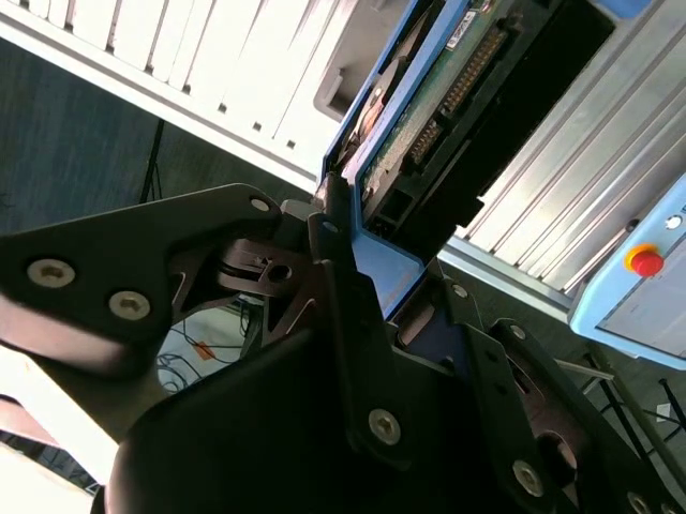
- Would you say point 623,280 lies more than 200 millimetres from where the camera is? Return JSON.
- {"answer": true}
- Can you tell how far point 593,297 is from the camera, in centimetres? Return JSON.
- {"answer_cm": 50.8}
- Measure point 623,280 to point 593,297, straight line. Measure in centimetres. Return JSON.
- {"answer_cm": 3.8}
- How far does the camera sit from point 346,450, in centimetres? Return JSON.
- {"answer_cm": 6.6}
